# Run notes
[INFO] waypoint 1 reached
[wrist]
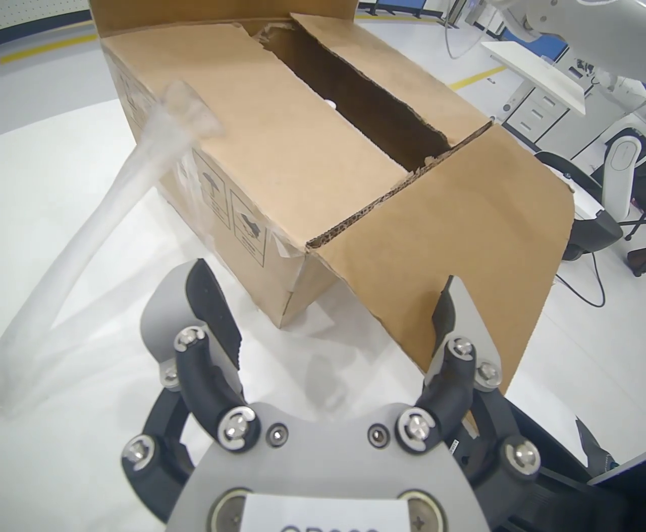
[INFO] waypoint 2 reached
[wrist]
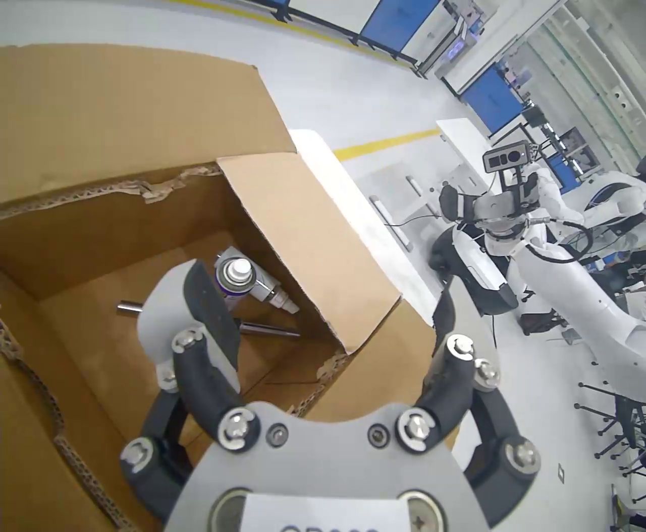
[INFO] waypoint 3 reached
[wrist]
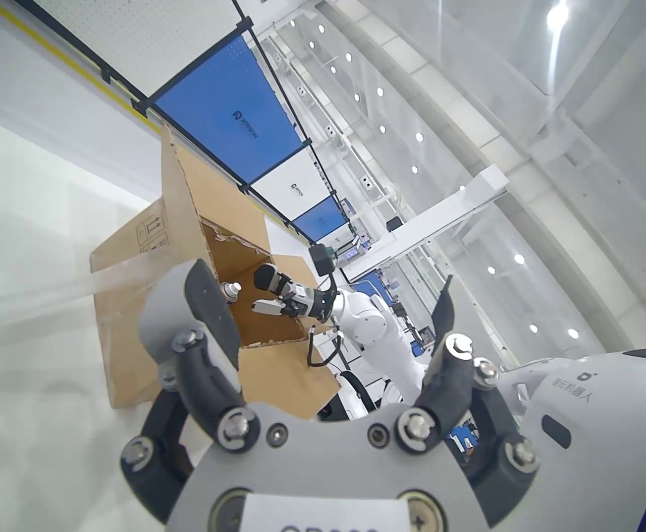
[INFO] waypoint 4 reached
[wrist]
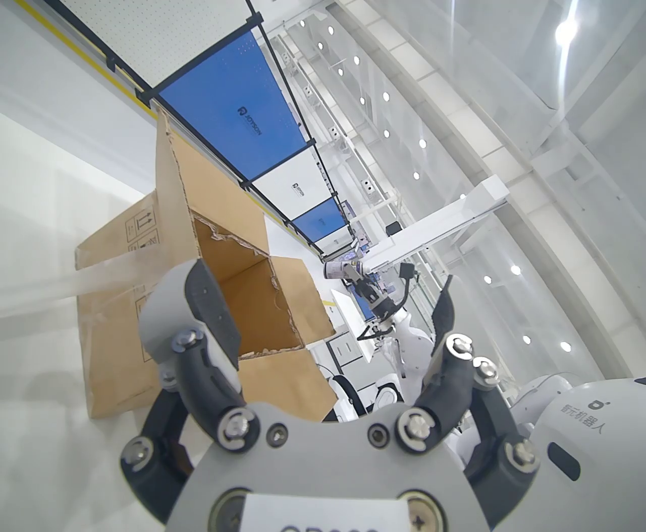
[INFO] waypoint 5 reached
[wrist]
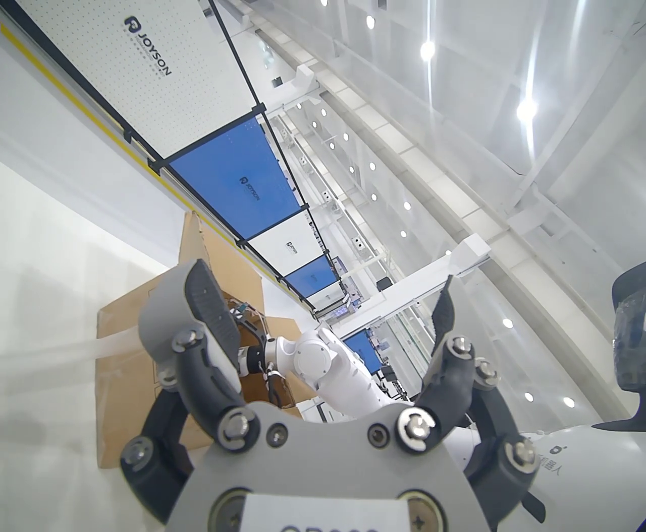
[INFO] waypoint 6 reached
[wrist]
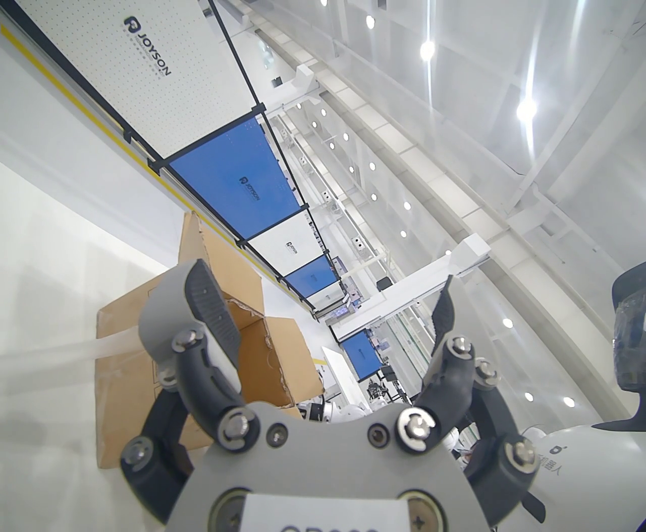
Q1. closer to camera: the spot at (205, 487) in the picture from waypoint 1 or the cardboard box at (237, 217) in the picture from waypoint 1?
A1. The spot at (205, 487) in the picture from waypoint 1

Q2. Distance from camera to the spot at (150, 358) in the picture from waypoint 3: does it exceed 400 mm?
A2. No

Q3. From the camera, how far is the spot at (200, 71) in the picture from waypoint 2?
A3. 238 mm

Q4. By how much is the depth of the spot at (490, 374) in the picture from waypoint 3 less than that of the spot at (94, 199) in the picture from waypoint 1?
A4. 183 mm

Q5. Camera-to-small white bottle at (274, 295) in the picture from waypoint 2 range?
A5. 355 mm

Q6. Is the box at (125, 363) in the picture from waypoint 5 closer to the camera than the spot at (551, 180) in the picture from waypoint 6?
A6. Yes

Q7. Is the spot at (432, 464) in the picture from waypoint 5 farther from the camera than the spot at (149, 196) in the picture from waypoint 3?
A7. No

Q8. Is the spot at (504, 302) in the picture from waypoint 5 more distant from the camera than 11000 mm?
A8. No

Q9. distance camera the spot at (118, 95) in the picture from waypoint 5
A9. 1642 mm

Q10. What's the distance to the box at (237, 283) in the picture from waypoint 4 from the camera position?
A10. 567 mm

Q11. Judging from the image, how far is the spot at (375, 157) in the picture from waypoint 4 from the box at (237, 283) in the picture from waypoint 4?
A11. 6732 mm

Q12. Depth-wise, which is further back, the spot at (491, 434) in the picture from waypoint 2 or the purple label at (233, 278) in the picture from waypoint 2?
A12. The purple label at (233, 278) in the picture from waypoint 2

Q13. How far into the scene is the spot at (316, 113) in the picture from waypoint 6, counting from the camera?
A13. 7177 mm

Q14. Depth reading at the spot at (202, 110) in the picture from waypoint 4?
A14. 2076 mm

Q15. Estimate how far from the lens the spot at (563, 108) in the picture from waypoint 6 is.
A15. 2701 mm

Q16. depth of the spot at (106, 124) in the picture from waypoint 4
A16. 1369 mm

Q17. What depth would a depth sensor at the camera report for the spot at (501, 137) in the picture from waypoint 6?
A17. 3694 mm

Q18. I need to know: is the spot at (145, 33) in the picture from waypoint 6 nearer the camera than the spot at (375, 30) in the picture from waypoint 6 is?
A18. Yes

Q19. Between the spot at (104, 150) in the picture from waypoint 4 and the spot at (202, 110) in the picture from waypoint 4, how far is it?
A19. 1099 mm

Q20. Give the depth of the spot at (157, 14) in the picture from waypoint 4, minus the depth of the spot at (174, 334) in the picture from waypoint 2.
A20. 1372 mm

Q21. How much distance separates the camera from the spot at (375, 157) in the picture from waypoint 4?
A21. 6436 mm

